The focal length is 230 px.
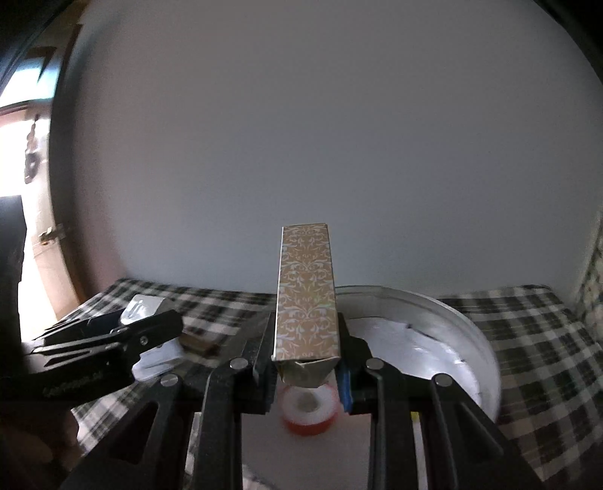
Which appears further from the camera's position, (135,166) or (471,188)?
(135,166)

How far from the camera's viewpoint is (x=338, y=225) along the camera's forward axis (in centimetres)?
36.5

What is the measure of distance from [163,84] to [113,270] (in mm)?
588

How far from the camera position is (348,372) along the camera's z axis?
74 mm

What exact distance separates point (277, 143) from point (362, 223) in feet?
0.607

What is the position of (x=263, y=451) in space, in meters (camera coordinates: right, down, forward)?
(-0.037, 0.173, 0.154)

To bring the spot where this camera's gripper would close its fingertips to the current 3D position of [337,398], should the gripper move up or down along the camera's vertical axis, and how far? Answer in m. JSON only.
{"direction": "down", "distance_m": 0.089}

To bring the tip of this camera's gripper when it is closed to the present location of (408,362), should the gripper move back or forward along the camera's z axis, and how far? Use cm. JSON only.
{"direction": "forward", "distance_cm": 10.3}

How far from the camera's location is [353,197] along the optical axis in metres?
0.341

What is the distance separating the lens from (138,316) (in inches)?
5.42

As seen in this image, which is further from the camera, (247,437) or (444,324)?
(444,324)

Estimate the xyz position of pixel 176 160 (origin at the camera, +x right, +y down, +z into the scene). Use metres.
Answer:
(-0.258, -0.202, 0.389)

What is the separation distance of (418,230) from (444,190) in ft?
0.259

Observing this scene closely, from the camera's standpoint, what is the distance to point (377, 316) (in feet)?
1.022

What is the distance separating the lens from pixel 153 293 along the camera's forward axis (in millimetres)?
469

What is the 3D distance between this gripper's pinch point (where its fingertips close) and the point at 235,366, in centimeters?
6.0

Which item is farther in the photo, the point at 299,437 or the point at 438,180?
the point at 438,180

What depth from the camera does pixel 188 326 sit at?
349 mm

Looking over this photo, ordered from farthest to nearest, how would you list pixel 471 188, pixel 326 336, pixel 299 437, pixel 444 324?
pixel 471 188 → pixel 444 324 → pixel 299 437 → pixel 326 336

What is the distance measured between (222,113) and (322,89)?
0.179m

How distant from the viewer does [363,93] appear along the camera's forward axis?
0.887ft

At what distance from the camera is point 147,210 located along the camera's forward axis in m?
0.453

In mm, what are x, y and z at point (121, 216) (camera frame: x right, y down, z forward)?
(-507, -121, 487)

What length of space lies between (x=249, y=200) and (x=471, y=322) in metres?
0.373

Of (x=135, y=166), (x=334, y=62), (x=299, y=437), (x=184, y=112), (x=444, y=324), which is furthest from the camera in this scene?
(x=135, y=166)

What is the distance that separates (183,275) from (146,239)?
0.145 meters

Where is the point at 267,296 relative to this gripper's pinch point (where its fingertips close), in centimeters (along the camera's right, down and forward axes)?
(-7.0, 3.3, 30.1)
